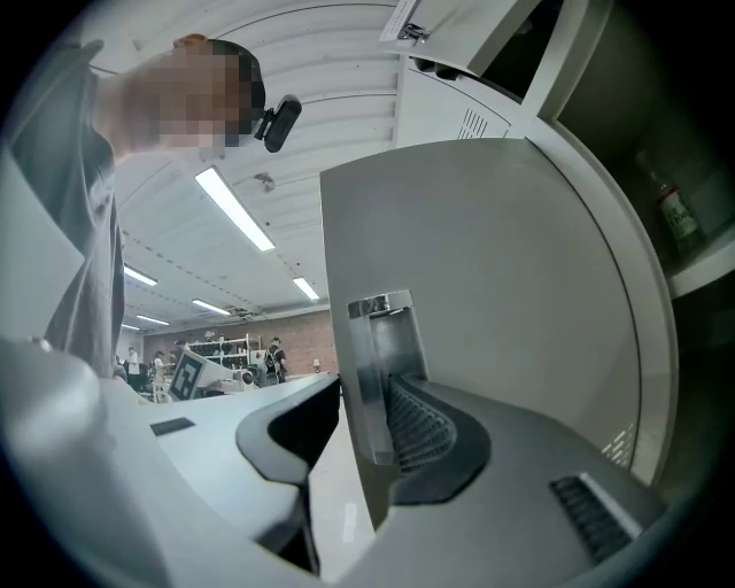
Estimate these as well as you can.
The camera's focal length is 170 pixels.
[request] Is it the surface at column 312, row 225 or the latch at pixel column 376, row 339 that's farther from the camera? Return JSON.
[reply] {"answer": "surface at column 312, row 225"}
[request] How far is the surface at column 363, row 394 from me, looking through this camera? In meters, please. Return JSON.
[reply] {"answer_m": 0.10}
